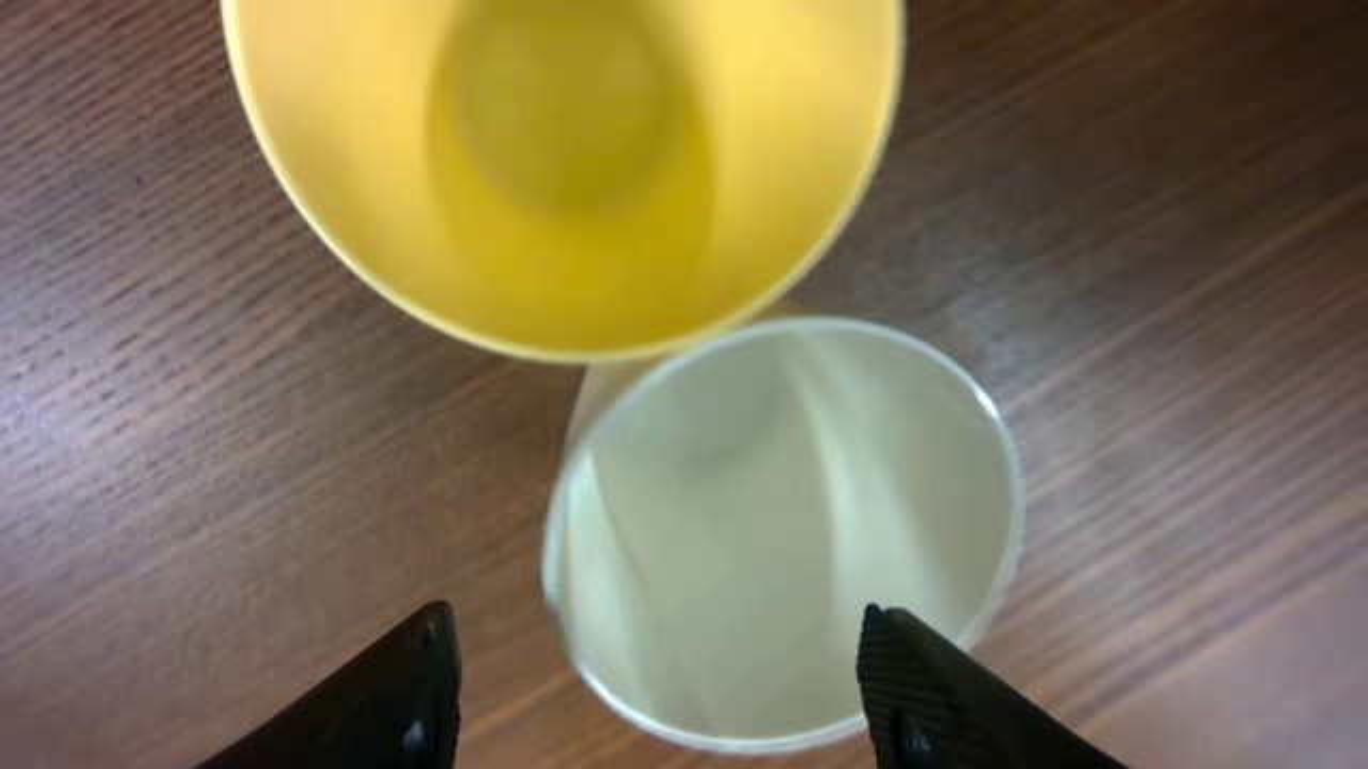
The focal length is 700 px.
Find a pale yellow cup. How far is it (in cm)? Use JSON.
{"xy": [578, 169], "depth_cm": 16.0}
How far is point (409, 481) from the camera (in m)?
0.18
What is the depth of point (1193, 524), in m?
0.23
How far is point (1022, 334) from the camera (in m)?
0.20
